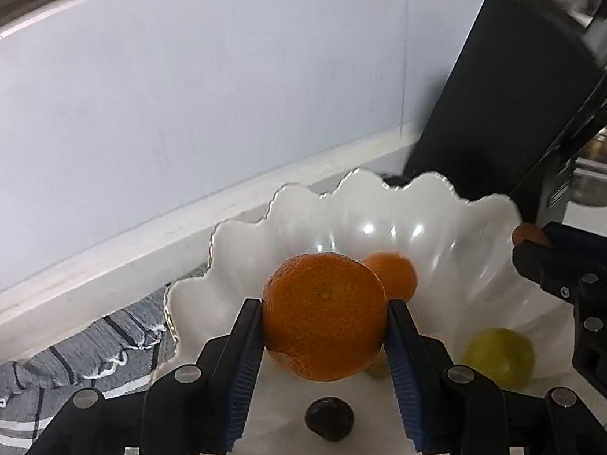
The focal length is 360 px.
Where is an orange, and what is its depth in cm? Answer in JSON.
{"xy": [326, 318], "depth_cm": 10.2}
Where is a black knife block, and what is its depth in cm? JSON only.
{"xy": [525, 78], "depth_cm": 21.3}
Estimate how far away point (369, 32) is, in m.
0.295
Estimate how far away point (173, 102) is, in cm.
23.5
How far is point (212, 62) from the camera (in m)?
0.235
